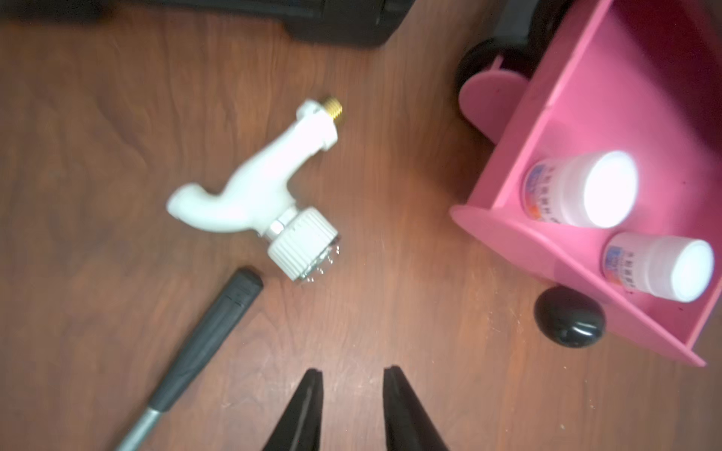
Tell me how far into the scene the white bent pipe fitting at 265,195 sits, measured from the camera. (in centimeters) No need to be exact.
=> roughly 14 cm
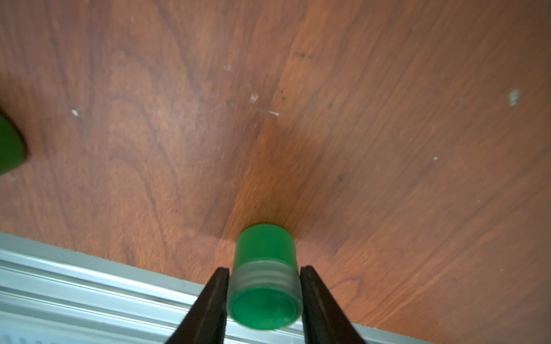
Tell me how far into the scene the green paint can at 265,253 sits, measured from the camera. (in centimeters) No need to be exact.
=> roughly 9 cm
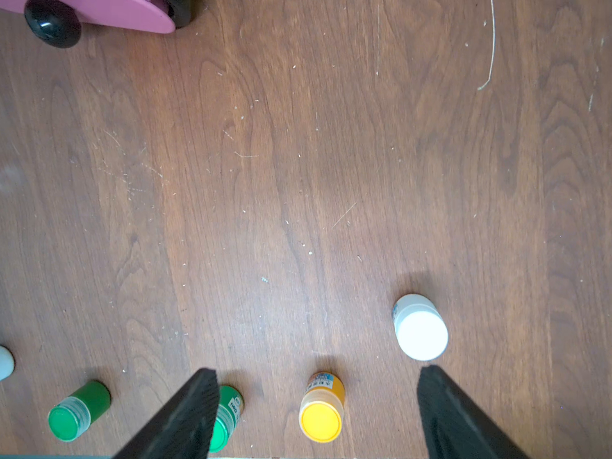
Tell me how far into the scene the orange can at 321,420 sits, measured from the camera. (in centimeters) No need to be exact.
=> roughly 21 cm
